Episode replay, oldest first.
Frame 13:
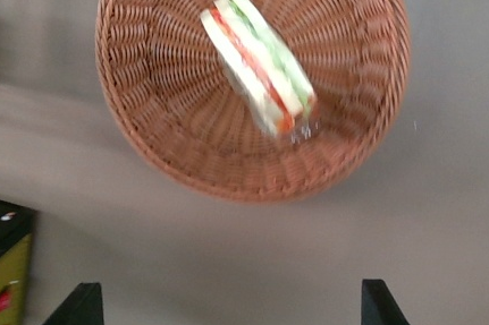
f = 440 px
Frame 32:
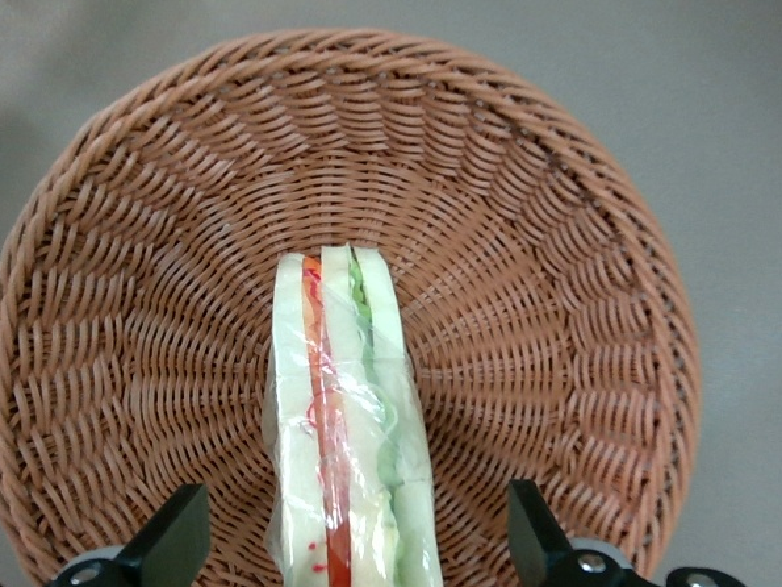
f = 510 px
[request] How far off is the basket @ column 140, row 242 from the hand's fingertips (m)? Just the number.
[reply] 0.162
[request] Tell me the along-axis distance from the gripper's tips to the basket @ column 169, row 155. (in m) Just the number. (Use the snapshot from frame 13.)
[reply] 0.290
